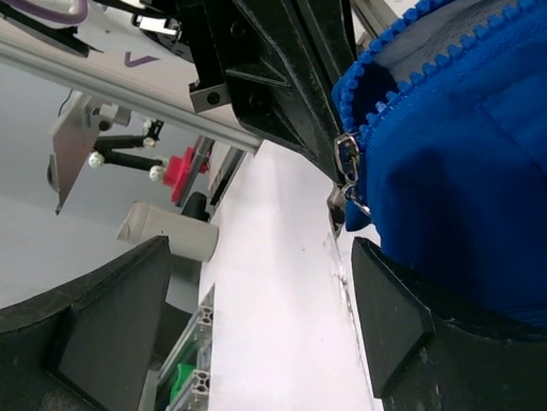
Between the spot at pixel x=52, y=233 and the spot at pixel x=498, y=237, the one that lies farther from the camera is the spot at pixel x=52, y=233.
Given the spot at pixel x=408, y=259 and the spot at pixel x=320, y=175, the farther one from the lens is the spot at pixel x=320, y=175.
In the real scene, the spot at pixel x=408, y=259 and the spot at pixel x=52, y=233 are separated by 257 centimeters, point to point.
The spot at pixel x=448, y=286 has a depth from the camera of 11 centimeters.
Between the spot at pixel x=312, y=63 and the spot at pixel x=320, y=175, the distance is 39 centimeters.
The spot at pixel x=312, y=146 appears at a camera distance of 14 centimeters.
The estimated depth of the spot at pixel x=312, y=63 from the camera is 13 centimeters.
